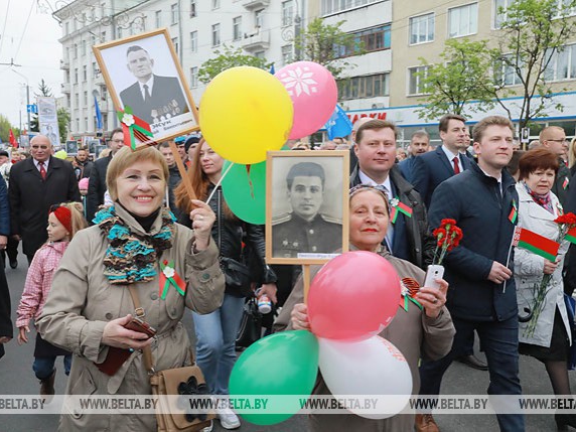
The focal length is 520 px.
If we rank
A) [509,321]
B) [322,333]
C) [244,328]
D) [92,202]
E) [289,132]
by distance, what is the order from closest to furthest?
1. [322,333]
2. [289,132]
3. [509,321]
4. [244,328]
5. [92,202]

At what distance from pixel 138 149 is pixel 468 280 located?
7.94 ft

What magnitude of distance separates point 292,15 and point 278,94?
34132mm

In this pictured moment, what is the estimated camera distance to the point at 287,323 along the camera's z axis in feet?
7.77

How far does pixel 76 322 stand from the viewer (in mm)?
2098

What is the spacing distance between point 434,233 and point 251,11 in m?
37.1

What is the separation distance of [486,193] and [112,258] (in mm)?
2528

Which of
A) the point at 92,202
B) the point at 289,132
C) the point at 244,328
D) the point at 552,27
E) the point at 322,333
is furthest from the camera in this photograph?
the point at 552,27

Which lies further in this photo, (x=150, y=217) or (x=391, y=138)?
(x=391, y=138)

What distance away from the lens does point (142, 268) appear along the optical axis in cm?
222

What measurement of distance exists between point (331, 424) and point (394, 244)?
146cm

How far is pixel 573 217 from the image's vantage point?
146 inches

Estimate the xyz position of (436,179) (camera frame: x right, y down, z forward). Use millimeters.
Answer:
(1604, -392, 5589)

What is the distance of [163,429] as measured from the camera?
2138mm

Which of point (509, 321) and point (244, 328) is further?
point (244, 328)

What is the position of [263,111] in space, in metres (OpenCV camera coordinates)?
(-0.11, -0.45, 2.23)

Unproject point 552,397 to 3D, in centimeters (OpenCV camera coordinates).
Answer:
(219, 150, 430)

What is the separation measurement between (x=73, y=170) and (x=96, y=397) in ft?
17.2

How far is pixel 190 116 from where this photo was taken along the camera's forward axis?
7.79ft

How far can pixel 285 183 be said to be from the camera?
2076 millimetres

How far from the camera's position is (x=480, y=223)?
3.52 m

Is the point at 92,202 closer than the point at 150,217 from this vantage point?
No

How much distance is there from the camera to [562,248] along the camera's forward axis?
3925 mm
